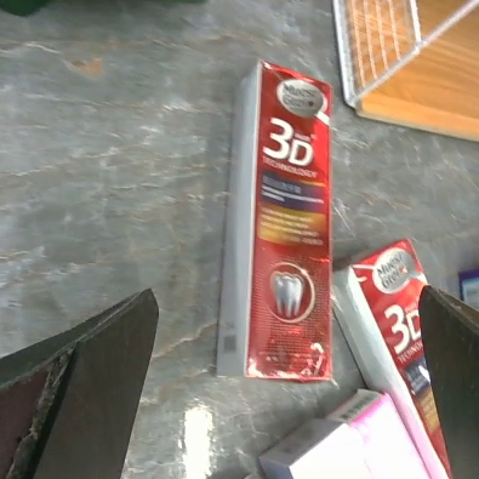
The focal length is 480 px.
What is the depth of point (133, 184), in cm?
28.2
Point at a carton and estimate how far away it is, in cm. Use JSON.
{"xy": [275, 294], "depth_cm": 26.8}
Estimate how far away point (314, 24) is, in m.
0.385
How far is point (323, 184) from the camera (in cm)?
30.3
